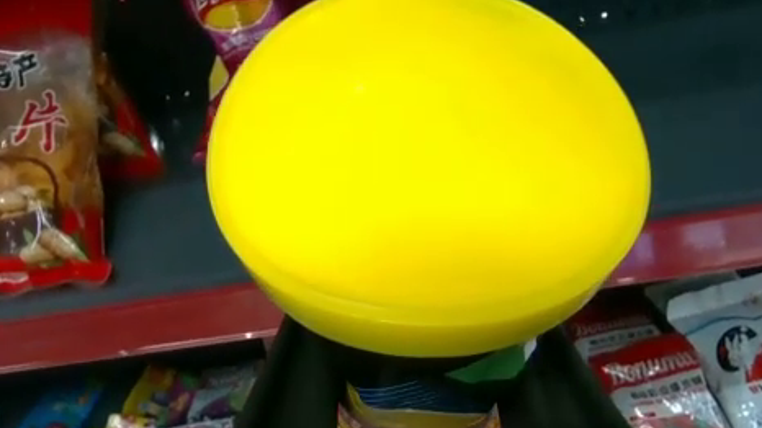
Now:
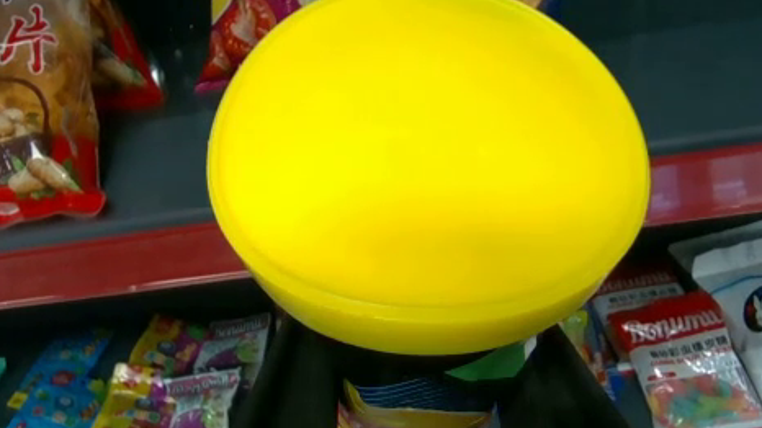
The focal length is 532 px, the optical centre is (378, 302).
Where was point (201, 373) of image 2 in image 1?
[195, 422]
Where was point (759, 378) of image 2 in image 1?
[735, 416]
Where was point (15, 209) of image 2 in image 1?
[24, 278]
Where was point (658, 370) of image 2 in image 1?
[638, 410]
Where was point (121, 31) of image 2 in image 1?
[124, 106]
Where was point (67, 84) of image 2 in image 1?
[75, 159]
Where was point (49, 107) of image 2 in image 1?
[59, 182]
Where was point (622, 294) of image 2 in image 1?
[602, 337]
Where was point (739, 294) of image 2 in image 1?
[712, 335]
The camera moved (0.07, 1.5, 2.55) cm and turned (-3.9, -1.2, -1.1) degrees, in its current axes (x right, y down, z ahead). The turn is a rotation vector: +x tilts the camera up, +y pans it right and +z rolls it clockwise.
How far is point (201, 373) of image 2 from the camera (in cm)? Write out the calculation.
In image 1: (195, 422)
Lens distortion: small
Without the rotation = (195, 422) rotated by (3.9, 1.2, 1.1) degrees = (208, 380)
Shift in x = 208 - 201 = 7 px, too small to triangulate
Depth by eye ~ 74.1 cm
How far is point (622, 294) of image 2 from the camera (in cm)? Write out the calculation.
In image 1: (602, 337)
Lens distortion: small
Without the rotation = (602, 337) rotated by (3.9, 1.2, 1.1) degrees = (614, 305)
Shift in y = 305 - 294 = 11 px
Pixels from centre = 305 - 302 = 3 px
Depth = (focal length * move down - pixels from centre * move ahead) / shift = (532 * 1.5 - 3 * 2.55) / 11 = (798 - 7.65) / 11 = 790.35 / 11 = 71.9 cm
